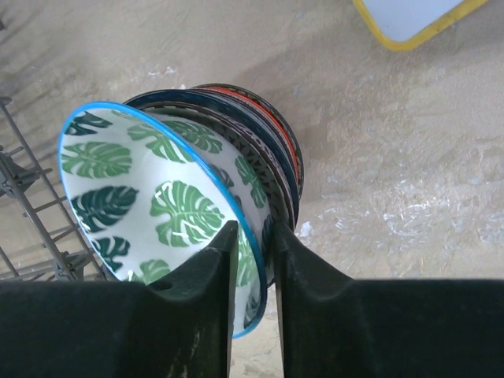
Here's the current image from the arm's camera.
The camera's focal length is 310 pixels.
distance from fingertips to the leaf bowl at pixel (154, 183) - 70 mm
